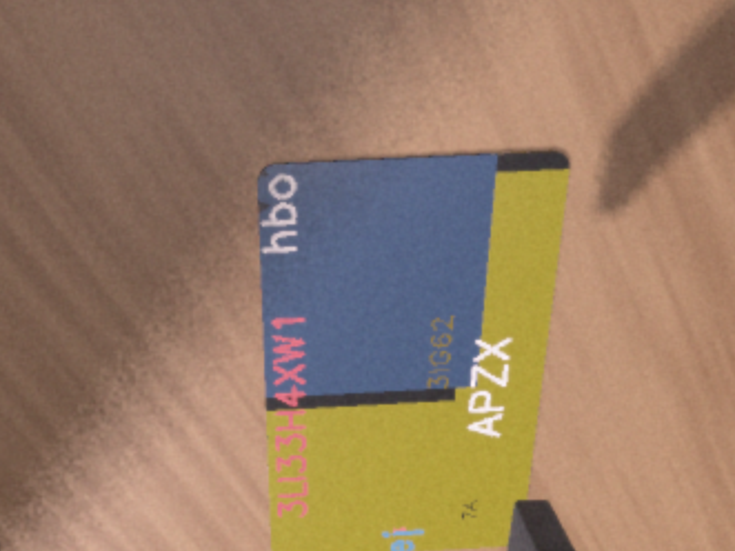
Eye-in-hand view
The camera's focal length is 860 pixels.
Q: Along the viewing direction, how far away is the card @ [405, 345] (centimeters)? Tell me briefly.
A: The card @ [405, 345] lies at roughly 16.4 cm from the camera.
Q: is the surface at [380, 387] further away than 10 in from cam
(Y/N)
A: N
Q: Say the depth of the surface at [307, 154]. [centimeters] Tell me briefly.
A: From where the picture was taken, the surface at [307, 154] is about 14.8 cm away.
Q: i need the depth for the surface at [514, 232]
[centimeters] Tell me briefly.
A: The distance between the lens and the surface at [514, 232] is 15.9 cm.
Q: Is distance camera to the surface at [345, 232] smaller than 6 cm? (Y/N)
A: N
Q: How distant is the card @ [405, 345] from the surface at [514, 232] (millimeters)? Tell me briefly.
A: The surface at [514, 232] and the card @ [405, 345] are 28 mm apart.
